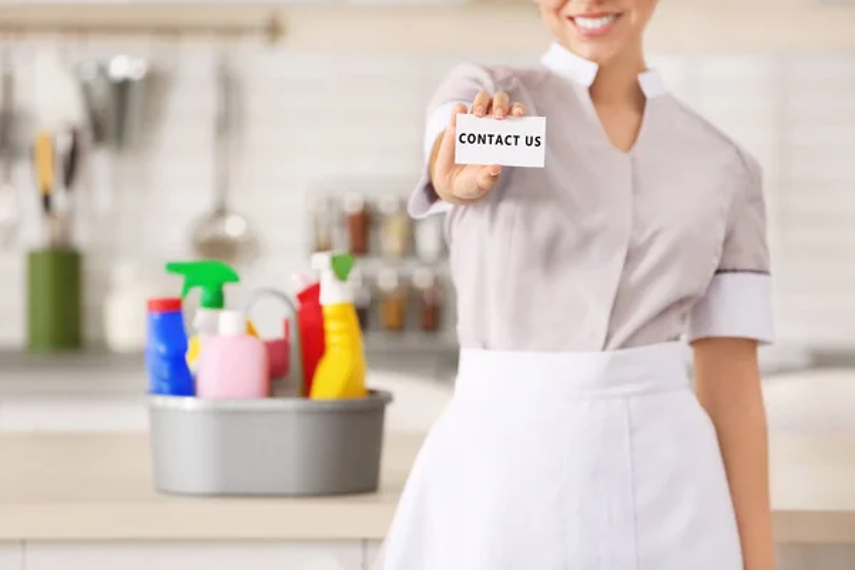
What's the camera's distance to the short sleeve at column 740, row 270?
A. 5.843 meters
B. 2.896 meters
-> B
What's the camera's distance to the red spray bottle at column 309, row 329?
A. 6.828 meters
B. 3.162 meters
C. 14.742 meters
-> B
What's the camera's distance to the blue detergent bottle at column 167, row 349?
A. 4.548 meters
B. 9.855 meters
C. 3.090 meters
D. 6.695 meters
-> C
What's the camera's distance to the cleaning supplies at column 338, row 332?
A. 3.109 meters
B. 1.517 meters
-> A
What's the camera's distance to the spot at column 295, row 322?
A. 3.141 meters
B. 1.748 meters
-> A
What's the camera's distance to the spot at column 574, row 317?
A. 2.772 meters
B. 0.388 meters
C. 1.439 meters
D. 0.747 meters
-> A
